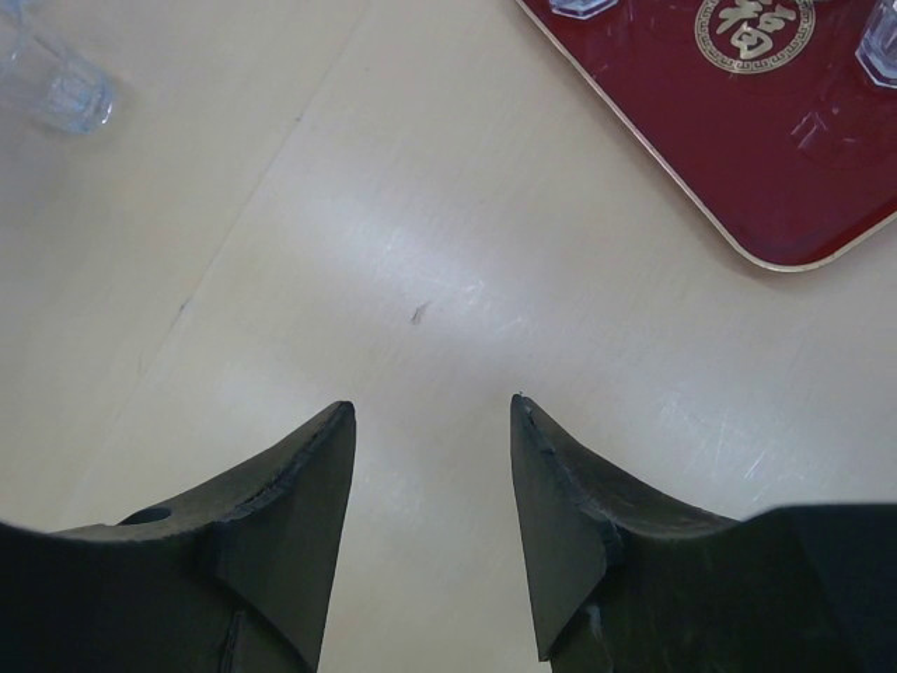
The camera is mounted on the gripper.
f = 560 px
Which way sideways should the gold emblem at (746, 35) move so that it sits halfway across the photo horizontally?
left

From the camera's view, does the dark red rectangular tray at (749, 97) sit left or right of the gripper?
right

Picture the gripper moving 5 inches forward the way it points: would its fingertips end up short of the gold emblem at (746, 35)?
yes

